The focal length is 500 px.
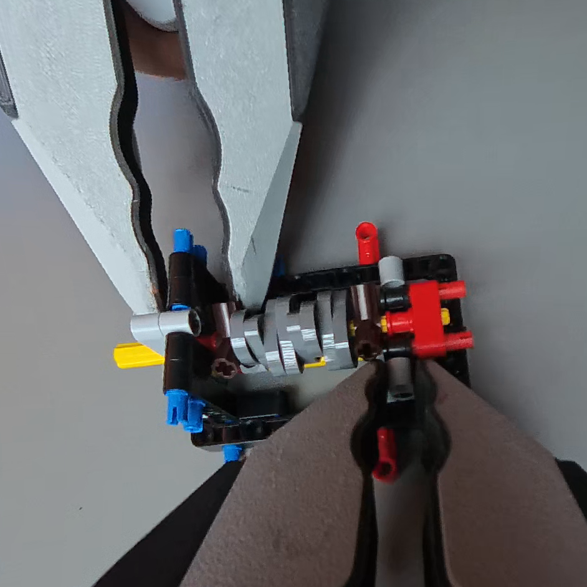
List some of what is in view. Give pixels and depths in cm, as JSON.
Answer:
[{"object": "lego model", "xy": [298, 333], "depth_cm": 14.3}, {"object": "table", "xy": [551, 204], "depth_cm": 17.6}]

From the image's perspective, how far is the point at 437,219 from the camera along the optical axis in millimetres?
186

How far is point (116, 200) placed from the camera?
0.154 m

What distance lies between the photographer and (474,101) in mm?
209

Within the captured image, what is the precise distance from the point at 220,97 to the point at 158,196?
8.2 cm

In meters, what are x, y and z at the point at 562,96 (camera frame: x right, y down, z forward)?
(0.106, -0.074, 0.199)

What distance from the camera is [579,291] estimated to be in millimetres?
156

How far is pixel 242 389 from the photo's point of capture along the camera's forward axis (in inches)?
6.83

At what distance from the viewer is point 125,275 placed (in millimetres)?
159

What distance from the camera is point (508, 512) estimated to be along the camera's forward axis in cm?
7.2

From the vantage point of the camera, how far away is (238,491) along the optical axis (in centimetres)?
8.7

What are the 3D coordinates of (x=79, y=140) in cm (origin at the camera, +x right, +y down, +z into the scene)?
(-4.9, -3.4, 15.2)
